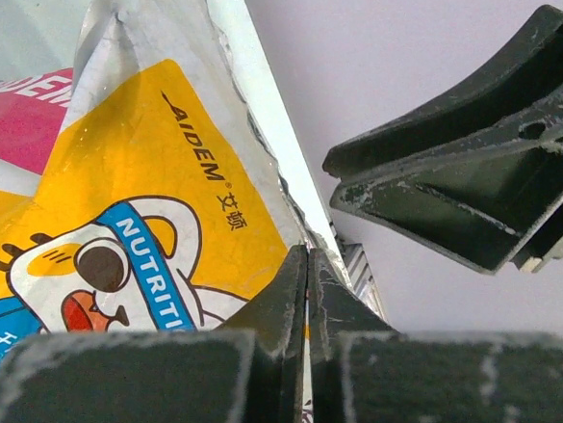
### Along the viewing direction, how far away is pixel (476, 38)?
Roughly 56.4 cm.

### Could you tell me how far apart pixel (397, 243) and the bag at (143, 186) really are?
Roughly 68.4 cm.

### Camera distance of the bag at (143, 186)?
Roughly 17.2 cm.

